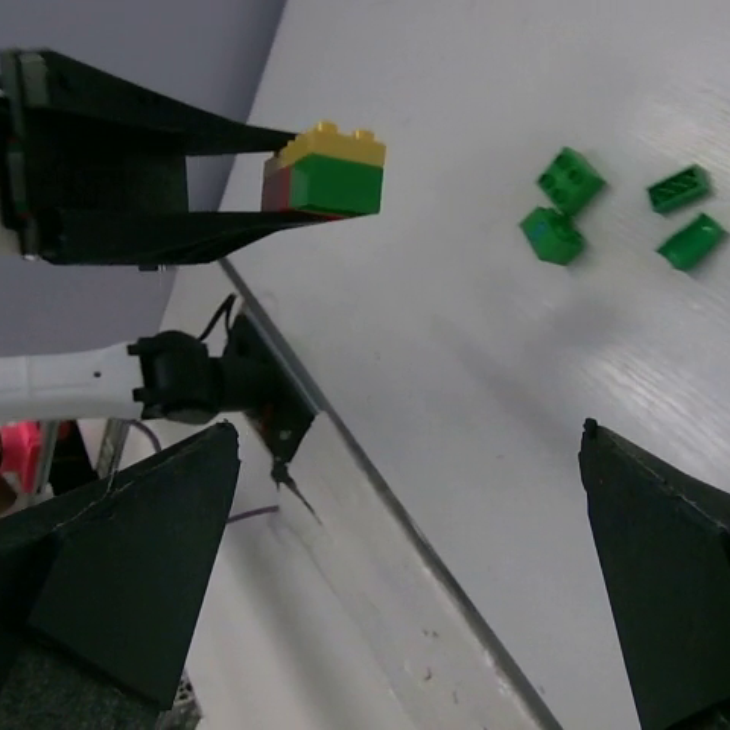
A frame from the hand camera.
The distance from the fingertips to the green four-stud lego brick at column 327, row 183 is 14cm.
To center on the square green lego at column 571, row 181, the arm must translate right.
Measured against the claw, the thin green lego at column 688, row 186 lies right.
The photo places the square green lego at column 571, row 181 at a depth of 39cm.
